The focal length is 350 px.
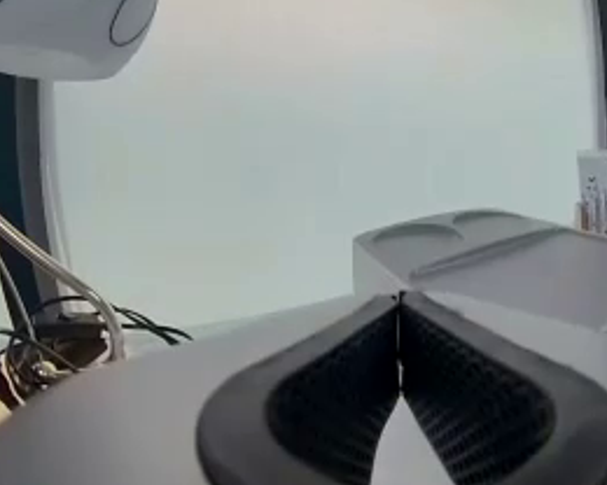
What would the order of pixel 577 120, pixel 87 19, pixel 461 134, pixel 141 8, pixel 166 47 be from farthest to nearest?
pixel 577 120
pixel 461 134
pixel 166 47
pixel 141 8
pixel 87 19

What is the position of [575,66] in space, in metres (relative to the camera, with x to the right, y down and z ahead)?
(0.892, -0.540, 0.831)

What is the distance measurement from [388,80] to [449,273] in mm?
597

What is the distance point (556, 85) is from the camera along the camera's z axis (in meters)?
0.829

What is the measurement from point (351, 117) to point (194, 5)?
40.0 centimetres

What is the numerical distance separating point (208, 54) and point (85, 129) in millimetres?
275

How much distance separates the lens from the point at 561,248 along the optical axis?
0.882ft

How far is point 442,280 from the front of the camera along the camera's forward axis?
10.22 inches

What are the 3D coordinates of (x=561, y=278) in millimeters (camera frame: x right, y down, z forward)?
(185, 38, 223)

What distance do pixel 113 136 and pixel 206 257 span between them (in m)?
0.293

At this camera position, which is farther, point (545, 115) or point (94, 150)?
point (545, 115)

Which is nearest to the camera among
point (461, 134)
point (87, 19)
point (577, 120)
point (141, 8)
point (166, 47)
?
point (87, 19)

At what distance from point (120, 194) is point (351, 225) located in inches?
18.69

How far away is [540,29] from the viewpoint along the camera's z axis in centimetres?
76.1

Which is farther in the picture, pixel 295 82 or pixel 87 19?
pixel 295 82

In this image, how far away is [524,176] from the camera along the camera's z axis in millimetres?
884

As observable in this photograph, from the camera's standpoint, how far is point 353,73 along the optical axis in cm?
69.4

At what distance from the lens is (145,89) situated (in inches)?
24.63

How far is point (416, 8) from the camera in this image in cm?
67.4

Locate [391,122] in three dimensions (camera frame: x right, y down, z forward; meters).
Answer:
(0.193, -0.267, 0.744)

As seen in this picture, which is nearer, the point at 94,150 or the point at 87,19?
the point at 87,19

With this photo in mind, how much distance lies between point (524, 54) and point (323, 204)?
73.0 cm

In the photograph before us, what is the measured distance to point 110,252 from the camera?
0.702 meters
